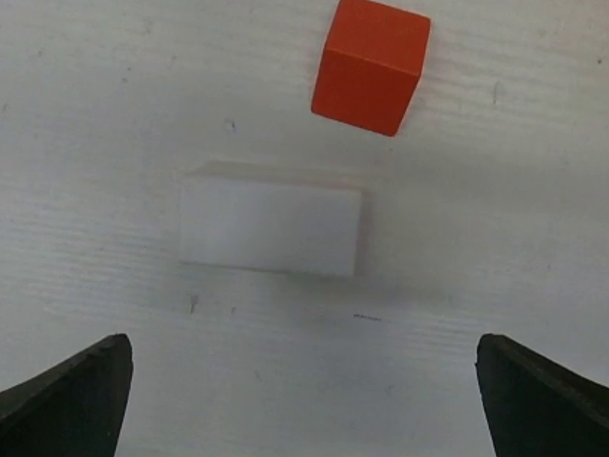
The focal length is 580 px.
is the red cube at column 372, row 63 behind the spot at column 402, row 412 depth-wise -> no
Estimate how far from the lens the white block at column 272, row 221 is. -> 19.0 centimetres
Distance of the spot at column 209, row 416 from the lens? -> 21.7 centimetres
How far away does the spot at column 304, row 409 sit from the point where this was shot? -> 21.4 centimetres
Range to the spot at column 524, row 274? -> 19.8 centimetres
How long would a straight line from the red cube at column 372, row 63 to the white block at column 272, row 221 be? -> 5.8 centimetres
